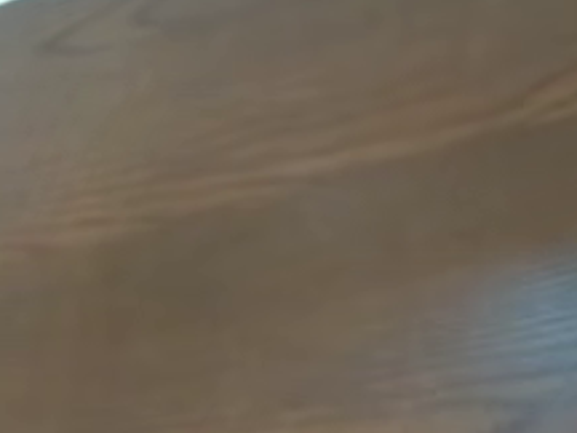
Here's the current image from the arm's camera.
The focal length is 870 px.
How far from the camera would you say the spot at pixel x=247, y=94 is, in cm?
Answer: 62.3
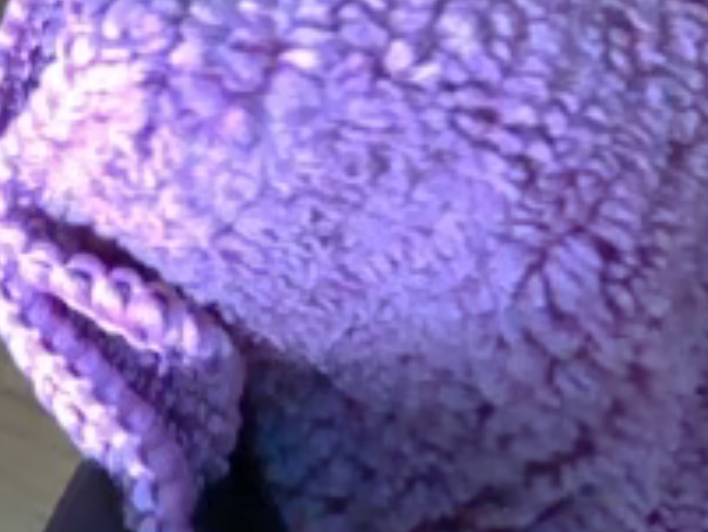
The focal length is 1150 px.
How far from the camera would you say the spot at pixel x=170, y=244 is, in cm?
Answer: 8.4
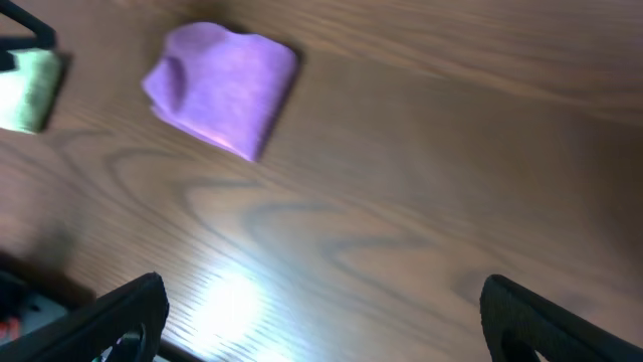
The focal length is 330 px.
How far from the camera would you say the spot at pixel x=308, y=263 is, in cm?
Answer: 35.5
